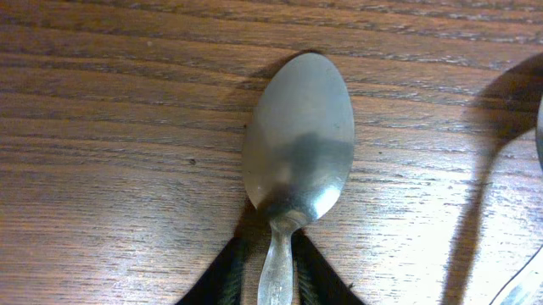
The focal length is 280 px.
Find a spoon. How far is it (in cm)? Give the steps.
Position in the image: (299, 146)
Endpoints: (243, 179), (346, 179)
Span in pixels = 346 - 243 = 103 px
Physical span ≈ 2.8 cm
Distance from the camera = focal length × physical span / span in pixels = 280 × 2.8 / 103 = 7.6 cm
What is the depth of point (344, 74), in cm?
7.5
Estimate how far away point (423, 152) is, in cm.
8.4
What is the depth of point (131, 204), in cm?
9.1
